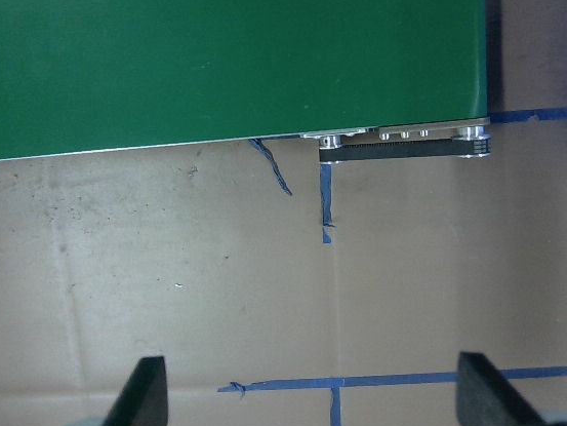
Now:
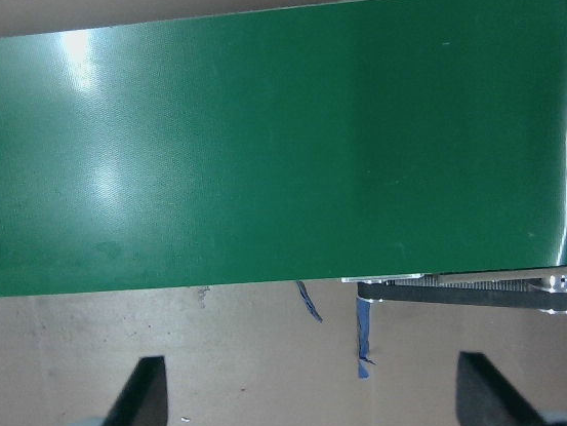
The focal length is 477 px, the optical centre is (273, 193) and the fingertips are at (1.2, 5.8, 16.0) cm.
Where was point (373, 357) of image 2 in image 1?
[334, 223]
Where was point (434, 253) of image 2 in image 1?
[376, 107]
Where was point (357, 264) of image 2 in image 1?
[316, 121]
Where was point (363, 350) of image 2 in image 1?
[326, 218]
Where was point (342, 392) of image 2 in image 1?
[310, 256]
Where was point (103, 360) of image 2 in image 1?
[107, 236]
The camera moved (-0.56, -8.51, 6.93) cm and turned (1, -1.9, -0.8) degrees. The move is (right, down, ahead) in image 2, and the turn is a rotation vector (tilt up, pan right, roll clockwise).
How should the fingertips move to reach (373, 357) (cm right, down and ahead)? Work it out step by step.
Same point in image 1: (334, 223)
Lens distortion: small
Corrected for the turn = (334, 223) rotated by (-1, 1.9, 0.8) degrees = (350, 232)
Shift in y = 232 - 357 = -125 px
Pixels from centre = 232 - 193 = 39 px
Depth = (focal length * move down - pixels from centre * move ahead) / shift = (477 * (-8.51) - 39 * 6.93) / (-125) = (-4059.27 - 270.27) / (-125) = -4329.54 / (-125) = 34.6 cm
Right of the camera = (x - centre x) * depth / focal length = (373 - 273) * 34.6 / 477 = 7.3 cm
Down from the camera = (y - centre y) * depth / focal length = (357 - 193) * 34.6 / 477 = 11.9 cm
From the fingertips = (right, down, depth) - fingertips = (7.3, 11.9, 34.6) - (1.2, 5.8, 16.0) = (6.1, 6.1, 18.6) cm
Would the fingertips close on that exact spot? no
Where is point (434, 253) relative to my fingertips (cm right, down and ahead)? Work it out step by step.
Same point in image 1: (376, 107)
Lens distortion: small
Corrected for the turn = (376, 107) rotated by (-1, 1.9, 0.8) degrees = (393, 116)
Shift in y = 116 - 253 = -137 px
Pixels from centre = 116 - 193 = -77 px
Depth = (focal length * move down - pixels from centre * move ahead) / shift = (477 * (-8.51) - (-77) * 6.93) / (-137) = (-4059.27 - (-533.61)) / (-137) = -3525.66 / (-137) = 25.7 cm
Right of the camera = (x - centre x) * depth / focal length = (434 - 273) * 25.7 / 477 = 8.7 cm
Down from the camera = (y - centre y) * depth / focal length = (253 - 193) * 25.7 / 477 = 3.2 cm
From the fingertips = (right, down, depth) - fingertips = (8.7, 3.2, 25.7) - (1.2, 5.8, 16.0) = (7.5, -2.6, 9.7) cm
Would the fingertips close on that exact spot? no
